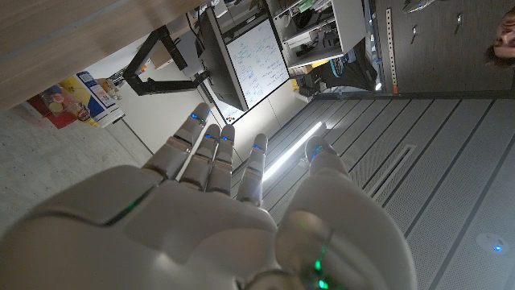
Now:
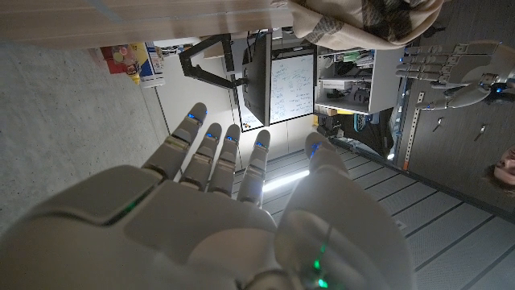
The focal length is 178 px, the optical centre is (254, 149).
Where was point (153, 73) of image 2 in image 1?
[104, 108]
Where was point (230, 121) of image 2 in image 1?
[215, 121]
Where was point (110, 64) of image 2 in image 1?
[53, 119]
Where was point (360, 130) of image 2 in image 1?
[341, 74]
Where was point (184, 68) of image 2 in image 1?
[135, 88]
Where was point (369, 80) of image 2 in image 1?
[333, 20]
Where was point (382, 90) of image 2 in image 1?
[348, 24]
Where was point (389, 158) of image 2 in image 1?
[377, 89]
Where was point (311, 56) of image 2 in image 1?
[266, 22]
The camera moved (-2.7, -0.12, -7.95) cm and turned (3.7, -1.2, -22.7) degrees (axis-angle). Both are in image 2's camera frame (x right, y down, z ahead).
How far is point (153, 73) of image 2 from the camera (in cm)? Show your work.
Match in image 1: (104, 108)
Lens distortion: small, but non-square pixels can throw off triangulation
Estimated depth ≈ 85.0 cm
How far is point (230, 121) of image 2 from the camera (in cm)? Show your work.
Match in image 1: (215, 121)
Lens distortion: small
Without the rotation = (215, 121) rotated by (-3.7, 1.2, 22.7) degrees = (231, 121)
Parallax in x = 231 - 230 = 1 px, too small to triangulate
Estimated depth ≈ 253.7 cm
